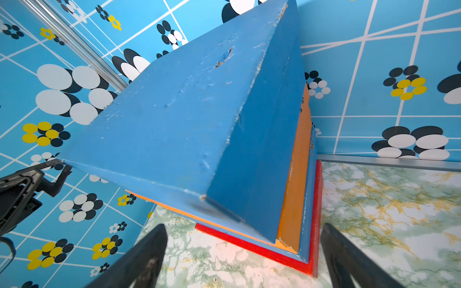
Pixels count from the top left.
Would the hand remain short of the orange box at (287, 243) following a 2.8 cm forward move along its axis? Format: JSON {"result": true}
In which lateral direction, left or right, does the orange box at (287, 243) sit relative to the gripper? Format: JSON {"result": "right"}
